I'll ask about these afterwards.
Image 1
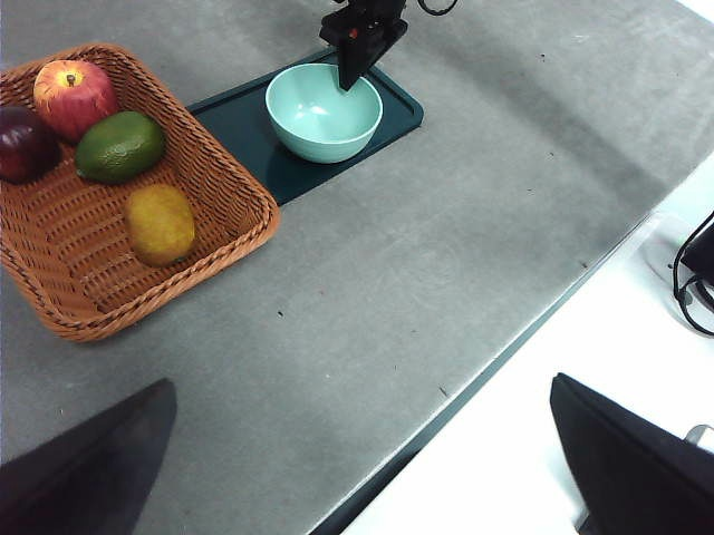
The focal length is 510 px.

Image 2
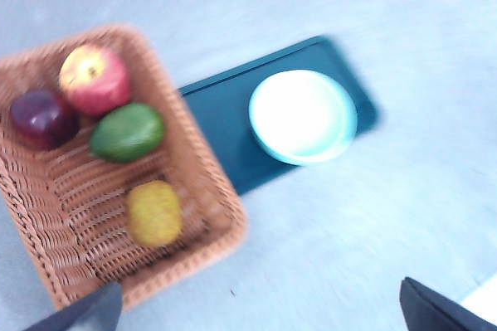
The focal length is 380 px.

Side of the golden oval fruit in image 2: left.
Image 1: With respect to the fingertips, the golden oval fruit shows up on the left side of the frame.
